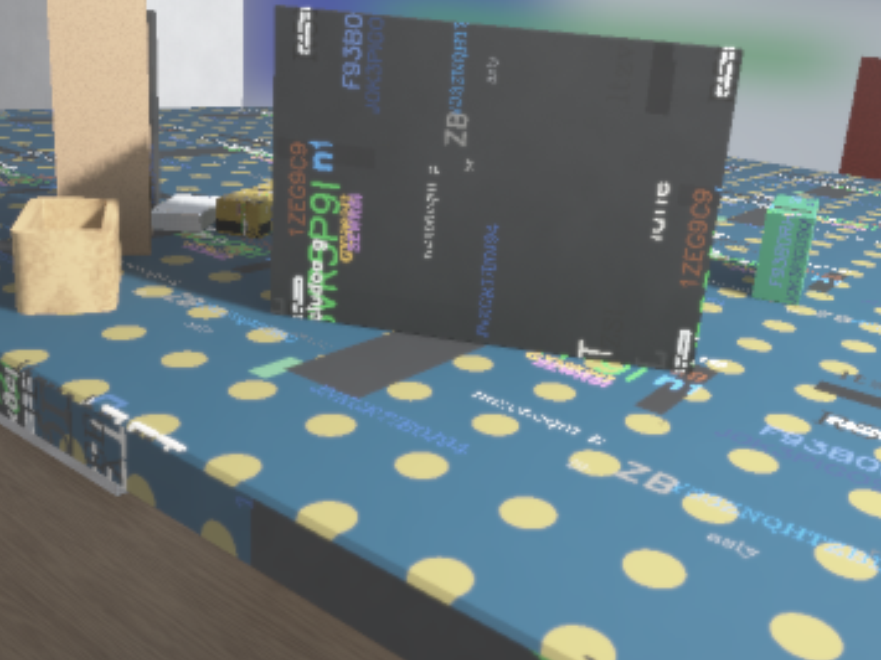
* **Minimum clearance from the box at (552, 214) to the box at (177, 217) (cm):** 12.2
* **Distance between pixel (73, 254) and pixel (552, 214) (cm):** 23.2
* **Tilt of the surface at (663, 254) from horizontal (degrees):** 90
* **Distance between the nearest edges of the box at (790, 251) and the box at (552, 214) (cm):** 7.8
